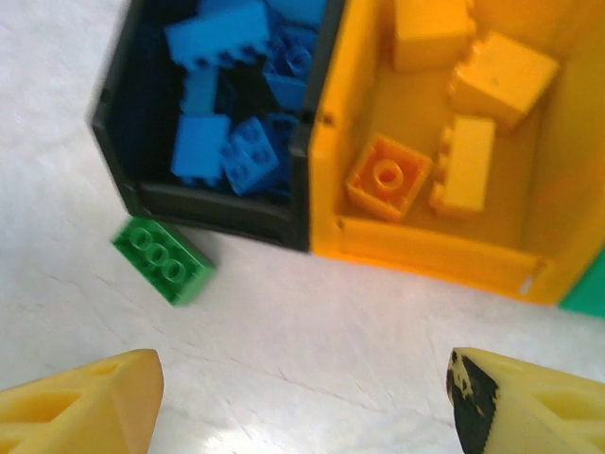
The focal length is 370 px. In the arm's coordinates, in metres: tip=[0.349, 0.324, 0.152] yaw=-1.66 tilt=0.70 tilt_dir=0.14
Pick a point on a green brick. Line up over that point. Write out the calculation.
Green brick: pixel (161, 260)
Where the gripper would land: (345, 333)
Gap right in the picture ≈ -0.114 m
Gap up in the picture ≈ 0.046 m
Picture right, in the arm's axes = (cos(yaw), sin(yaw)) = (cos(-1.66), sin(-1.66)) = (-0.089, -0.996)
Picture up, in the arm's axes = (-sin(yaw), cos(yaw)) = (0.996, -0.089)
Move = gap right × picture right + gap up × picture up = -0.114 × (-0.089, -0.996) + 0.046 × (0.996, -0.089) = (0.056, 0.109) m
New position = tip + move = (0.349, 0.324) + (0.056, 0.109) = (0.405, 0.433) m
Distance to move = √(0.056² + 0.109²) = 0.123 m
Lined up before the move (within 0.02 m)? 0.123 ≥ 0.02, so no
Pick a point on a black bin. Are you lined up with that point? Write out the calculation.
Black bin: pixel (123, 142)
Where the gripper would land: (345, 333)
Gap right in the picture ≈ -0.114 m
Gap up in the picture ≈ 0.106 m
Picture right, in the arm's axes = (cos(yaw), sin(yaw)) = (cos(-1.66), sin(-1.66)) = (-0.089, -0.996)
Picture up, in the arm's axes = (-sin(yaw), cos(yaw)) = (0.996, -0.089)
Move = gap right × picture right + gap up × picture up = -0.114 × (-0.089, -0.996) + 0.106 × (0.996, -0.089) = (0.116, 0.104) m
New position = tip + move = (0.349, 0.324) + (0.116, 0.104) = (0.465, 0.428) m
Distance to move = √(0.116² + 0.104²) = 0.156 m
Lined up (within 0.02 m)? 0.156 ≥ 0.02, so no
